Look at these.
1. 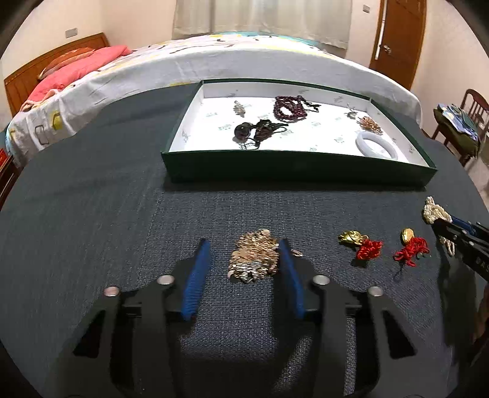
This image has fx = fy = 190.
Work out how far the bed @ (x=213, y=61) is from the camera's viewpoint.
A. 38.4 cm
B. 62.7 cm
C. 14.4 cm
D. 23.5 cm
A.
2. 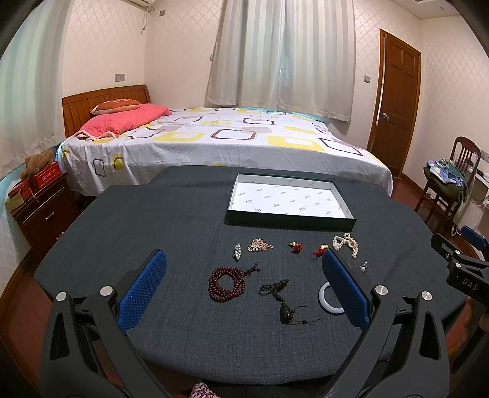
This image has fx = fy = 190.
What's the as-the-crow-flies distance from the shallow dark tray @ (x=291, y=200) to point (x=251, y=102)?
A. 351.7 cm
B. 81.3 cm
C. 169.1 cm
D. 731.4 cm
C.
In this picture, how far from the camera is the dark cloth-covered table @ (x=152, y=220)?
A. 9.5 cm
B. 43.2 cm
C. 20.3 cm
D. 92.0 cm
B.
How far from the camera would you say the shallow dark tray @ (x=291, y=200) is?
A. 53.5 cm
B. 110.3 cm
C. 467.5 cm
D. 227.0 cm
A.
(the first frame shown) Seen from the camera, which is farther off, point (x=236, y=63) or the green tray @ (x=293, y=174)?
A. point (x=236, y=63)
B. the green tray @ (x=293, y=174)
A.
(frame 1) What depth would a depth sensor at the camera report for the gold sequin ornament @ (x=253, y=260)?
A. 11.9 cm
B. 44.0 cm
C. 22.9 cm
A.
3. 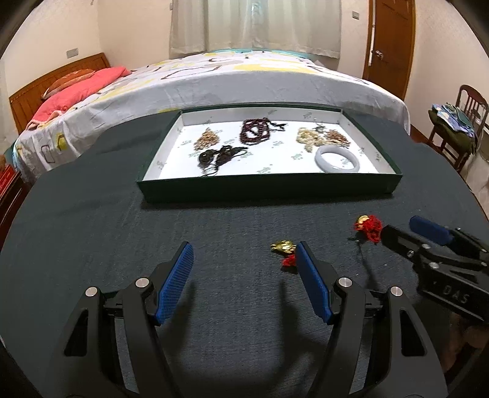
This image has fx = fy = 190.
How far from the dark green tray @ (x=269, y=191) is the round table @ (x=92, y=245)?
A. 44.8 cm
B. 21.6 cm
B.
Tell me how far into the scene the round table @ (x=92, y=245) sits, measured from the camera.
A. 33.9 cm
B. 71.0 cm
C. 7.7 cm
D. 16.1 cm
D.
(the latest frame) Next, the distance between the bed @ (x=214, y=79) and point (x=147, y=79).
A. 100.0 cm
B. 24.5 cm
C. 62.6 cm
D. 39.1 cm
D.
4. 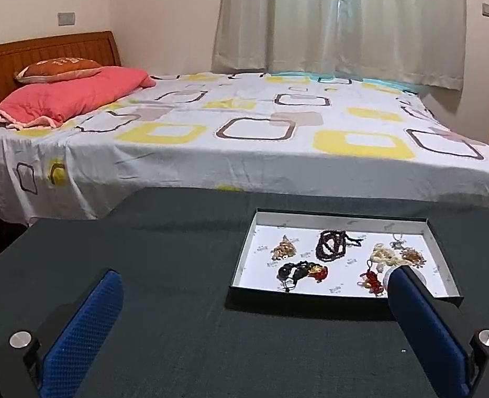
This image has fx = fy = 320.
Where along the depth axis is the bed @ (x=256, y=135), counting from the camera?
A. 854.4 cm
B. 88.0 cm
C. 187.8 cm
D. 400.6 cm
B.
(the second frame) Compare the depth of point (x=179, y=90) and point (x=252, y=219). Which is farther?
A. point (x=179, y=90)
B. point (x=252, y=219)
A.
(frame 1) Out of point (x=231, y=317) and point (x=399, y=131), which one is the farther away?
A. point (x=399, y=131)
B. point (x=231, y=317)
A.
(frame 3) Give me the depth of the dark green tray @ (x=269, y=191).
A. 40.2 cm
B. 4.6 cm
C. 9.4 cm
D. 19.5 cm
D.
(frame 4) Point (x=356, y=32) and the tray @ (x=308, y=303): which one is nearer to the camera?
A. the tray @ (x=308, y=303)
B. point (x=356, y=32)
A.
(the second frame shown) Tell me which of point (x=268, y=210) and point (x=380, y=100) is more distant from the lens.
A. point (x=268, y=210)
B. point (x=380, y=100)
B.
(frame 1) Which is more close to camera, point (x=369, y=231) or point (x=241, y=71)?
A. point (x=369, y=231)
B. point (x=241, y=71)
A.
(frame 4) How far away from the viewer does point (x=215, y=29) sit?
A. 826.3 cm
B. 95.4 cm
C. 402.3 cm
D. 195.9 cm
D.
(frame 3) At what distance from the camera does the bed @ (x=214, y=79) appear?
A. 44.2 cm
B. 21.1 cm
A.
